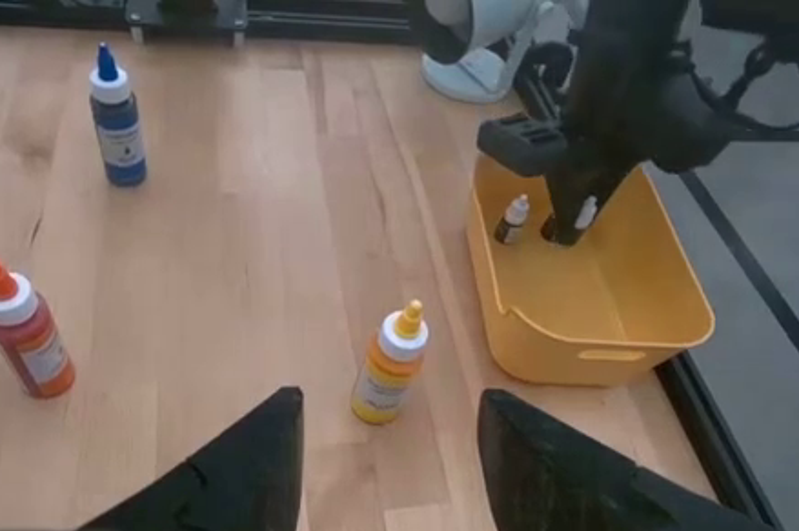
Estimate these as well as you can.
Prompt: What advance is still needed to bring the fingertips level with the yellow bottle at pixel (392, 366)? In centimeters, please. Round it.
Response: The gripper's remaining advance to be level with the yellow bottle at pixel (392, 366) is 22 cm.

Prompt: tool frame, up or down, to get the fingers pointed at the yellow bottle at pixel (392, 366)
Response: To aim directly at the yellow bottle at pixel (392, 366), the end effector must shift, in its own frame, down.

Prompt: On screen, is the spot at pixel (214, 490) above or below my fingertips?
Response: In the frame, the spot at pixel (214, 490) is below the fingertips.

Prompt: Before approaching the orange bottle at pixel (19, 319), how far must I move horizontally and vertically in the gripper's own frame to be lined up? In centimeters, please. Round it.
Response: In the gripper's frame, pointing the fingers straight at the orange bottle at pixel (19, 319) calls for a shift of 18 cm to the left and 6 cm down.

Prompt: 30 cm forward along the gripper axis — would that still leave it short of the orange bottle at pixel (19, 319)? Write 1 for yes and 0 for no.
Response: 0

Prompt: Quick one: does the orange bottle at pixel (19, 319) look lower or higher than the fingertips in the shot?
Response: In the shot, the orange bottle at pixel (19, 319) appears higher than the fingertips.

